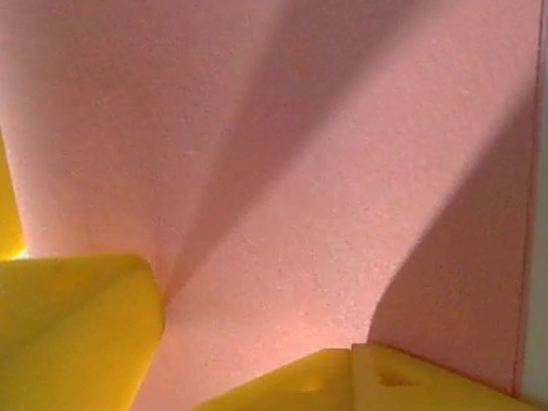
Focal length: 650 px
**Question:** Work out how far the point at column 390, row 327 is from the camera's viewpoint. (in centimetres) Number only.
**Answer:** 8.7

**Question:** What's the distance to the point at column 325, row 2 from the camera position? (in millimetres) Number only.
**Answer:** 76

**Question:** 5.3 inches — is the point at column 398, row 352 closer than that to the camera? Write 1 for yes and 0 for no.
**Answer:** 1

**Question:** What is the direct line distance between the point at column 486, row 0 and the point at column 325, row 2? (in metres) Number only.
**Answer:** 0.021

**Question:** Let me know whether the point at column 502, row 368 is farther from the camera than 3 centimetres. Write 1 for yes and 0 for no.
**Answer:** 1

